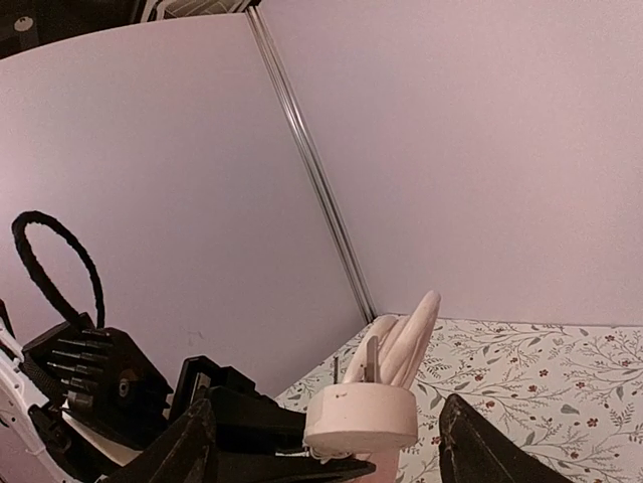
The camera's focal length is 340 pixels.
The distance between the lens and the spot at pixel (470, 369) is 56cm.
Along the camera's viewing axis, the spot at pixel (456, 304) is 73cm out.
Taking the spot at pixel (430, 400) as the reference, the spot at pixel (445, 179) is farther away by 10cm.
